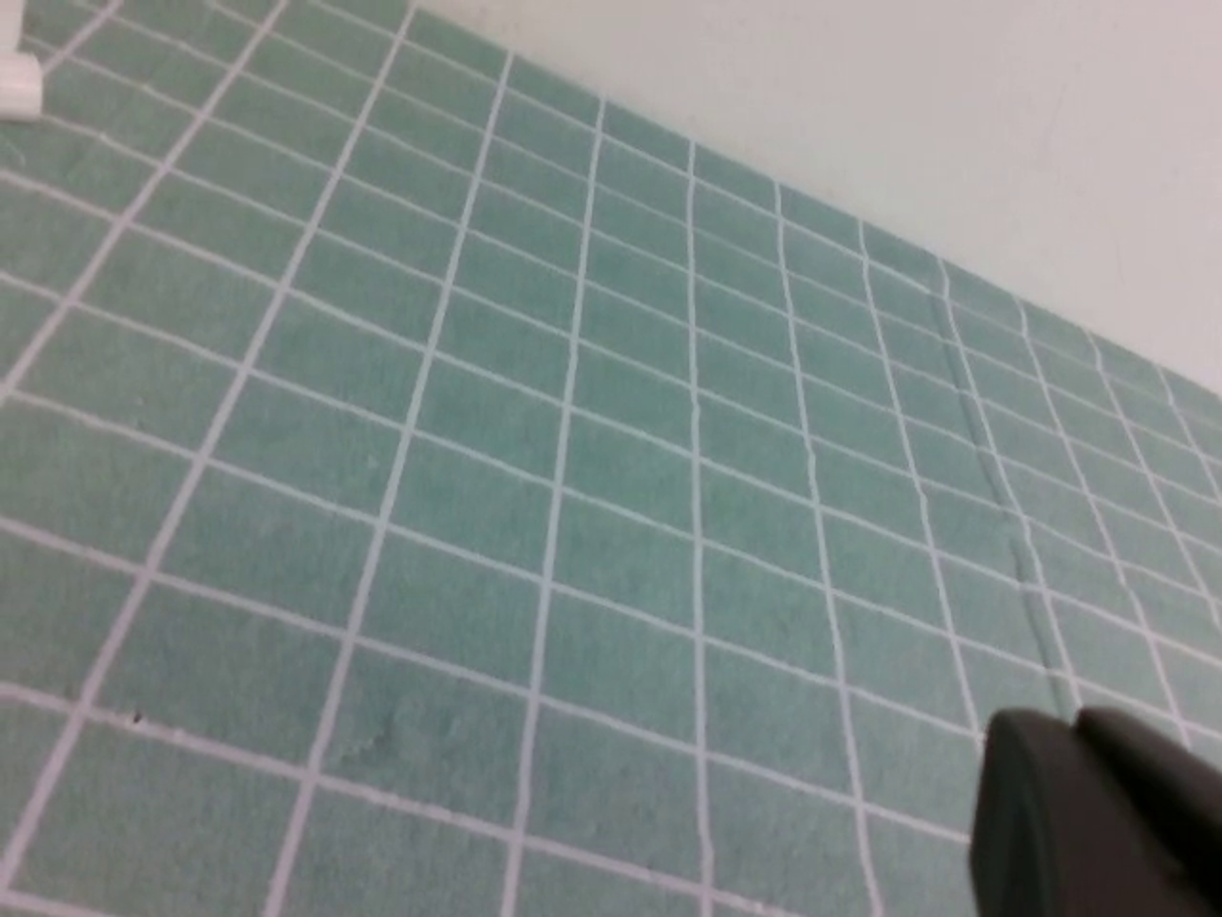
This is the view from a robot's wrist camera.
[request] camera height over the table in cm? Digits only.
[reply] 22.5
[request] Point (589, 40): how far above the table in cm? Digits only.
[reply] 1.9
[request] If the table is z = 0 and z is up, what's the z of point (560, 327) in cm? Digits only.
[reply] 0.0
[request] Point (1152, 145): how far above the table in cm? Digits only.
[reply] 9.8
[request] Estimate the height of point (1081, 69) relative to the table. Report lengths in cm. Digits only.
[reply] 11.3
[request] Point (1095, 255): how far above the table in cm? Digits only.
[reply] 3.7
